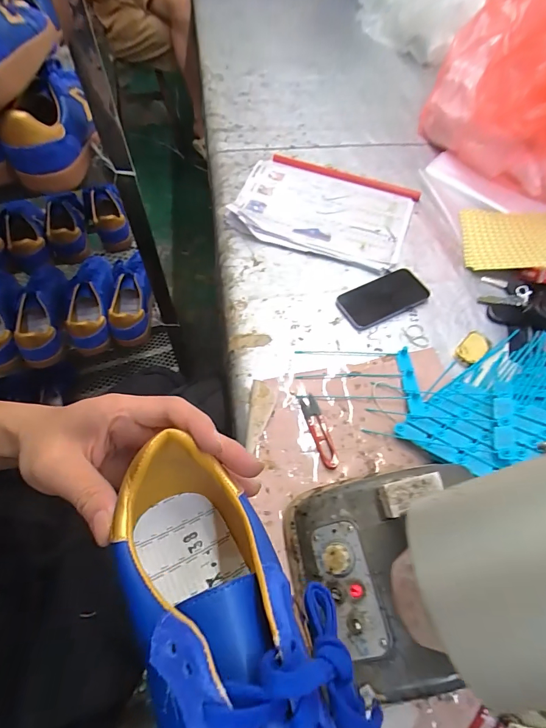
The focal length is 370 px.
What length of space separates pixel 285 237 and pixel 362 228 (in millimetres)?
144

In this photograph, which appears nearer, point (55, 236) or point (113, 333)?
point (113, 333)

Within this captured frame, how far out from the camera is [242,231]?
0.672 meters

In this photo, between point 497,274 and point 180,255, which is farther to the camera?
point 180,255

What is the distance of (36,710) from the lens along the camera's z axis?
0.309 metres

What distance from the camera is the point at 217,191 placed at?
761mm

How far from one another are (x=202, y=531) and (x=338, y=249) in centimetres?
53.6

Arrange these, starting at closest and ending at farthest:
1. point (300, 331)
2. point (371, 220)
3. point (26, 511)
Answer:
1. point (26, 511)
2. point (300, 331)
3. point (371, 220)

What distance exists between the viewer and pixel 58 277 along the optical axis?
82.0 cm

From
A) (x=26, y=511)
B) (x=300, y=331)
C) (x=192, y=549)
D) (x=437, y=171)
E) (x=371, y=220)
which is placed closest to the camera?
(x=192, y=549)

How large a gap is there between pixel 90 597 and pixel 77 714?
8.8 cm

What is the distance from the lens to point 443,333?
58.2 centimetres

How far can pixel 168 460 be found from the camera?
0.228 meters

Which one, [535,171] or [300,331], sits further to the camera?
[535,171]

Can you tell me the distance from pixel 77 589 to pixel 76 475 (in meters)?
0.240

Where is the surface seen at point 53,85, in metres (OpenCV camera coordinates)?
(-0.266, -0.339, 0.453)

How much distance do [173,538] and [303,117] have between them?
953 millimetres

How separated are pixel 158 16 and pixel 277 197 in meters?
1.363

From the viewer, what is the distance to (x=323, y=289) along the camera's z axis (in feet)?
1.984

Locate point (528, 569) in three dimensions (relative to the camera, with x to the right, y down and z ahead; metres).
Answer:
(0.065, 0.052, 0.095)

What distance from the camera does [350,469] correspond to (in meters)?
0.458

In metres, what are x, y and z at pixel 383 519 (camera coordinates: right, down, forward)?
(0.109, 0.152, 0.366)

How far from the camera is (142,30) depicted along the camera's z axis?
154.8 cm
